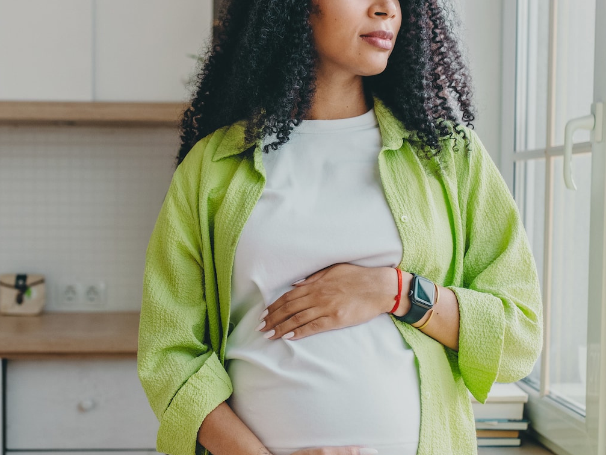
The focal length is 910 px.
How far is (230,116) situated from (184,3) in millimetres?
1335

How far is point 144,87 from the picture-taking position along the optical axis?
2.55 meters

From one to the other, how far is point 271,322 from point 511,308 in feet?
1.04

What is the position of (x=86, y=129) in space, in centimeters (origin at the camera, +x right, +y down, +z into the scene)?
(-68, -31, 286)

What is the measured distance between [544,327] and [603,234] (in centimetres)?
41

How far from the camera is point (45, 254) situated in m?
2.86

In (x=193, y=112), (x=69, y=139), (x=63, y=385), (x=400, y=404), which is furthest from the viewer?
(x=69, y=139)

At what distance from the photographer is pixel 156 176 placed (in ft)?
9.49

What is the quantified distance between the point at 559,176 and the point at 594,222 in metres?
0.22

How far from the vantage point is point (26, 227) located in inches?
112

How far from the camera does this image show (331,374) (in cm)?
116

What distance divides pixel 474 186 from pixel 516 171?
0.92 m

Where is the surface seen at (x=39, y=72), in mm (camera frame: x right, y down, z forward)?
(-725, -425, 2490)

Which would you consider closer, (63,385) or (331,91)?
(331,91)

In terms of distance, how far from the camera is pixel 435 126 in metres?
1.28

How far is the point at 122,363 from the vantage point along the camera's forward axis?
2317 mm

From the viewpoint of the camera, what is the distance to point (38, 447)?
7.55 ft

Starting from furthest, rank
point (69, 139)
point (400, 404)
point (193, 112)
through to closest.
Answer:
point (69, 139), point (193, 112), point (400, 404)

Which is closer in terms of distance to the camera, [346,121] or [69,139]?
[346,121]

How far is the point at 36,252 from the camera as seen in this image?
2.85m

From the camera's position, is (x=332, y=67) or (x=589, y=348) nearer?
(x=332, y=67)

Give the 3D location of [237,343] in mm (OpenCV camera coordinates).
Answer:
(-89, 157, 1230)

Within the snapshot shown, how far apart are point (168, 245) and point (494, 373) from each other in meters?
0.47
